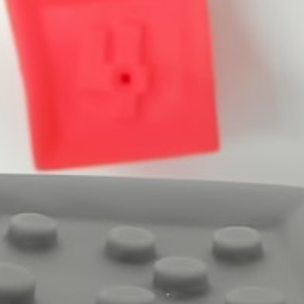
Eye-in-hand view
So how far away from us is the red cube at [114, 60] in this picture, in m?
0.220 m
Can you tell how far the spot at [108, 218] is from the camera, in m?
0.105 m
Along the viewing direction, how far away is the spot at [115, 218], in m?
0.105 m
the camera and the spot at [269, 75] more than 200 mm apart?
Yes
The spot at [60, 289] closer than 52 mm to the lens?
No
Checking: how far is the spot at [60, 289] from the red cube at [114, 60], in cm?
14.3 cm
